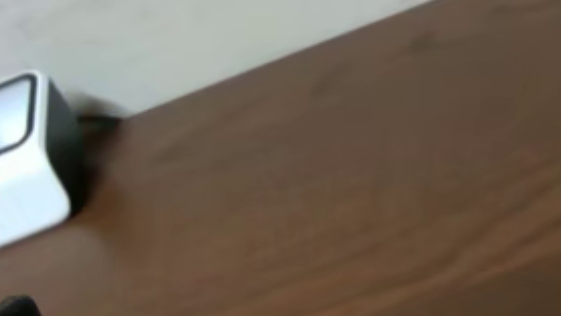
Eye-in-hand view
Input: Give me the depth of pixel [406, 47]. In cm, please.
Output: 54.9
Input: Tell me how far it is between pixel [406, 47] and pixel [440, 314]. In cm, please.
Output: 29.5
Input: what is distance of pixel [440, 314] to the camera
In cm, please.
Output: 31.0
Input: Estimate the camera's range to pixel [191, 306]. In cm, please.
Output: 39.1
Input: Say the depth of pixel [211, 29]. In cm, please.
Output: 61.0
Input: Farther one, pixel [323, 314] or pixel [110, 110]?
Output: pixel [110, 110]
